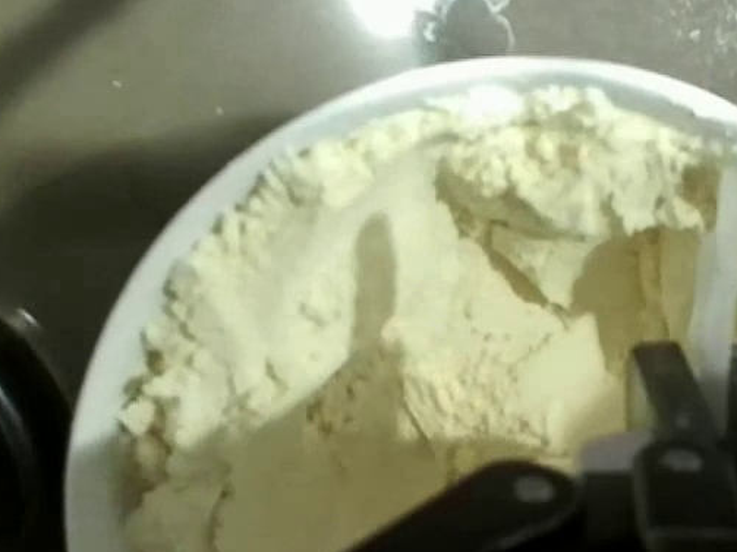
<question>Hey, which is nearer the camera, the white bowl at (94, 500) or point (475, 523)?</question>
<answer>Point (475, 523)</answer>
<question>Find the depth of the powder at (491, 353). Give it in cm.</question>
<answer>22.7 cm</answer>
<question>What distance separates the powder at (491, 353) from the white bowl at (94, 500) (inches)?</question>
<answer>3.3 in</answer>
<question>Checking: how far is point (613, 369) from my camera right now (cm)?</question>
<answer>23.4 cm</answer>
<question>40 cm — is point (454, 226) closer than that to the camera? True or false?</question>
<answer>True</answer>
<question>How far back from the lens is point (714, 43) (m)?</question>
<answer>0.249 m</answer>
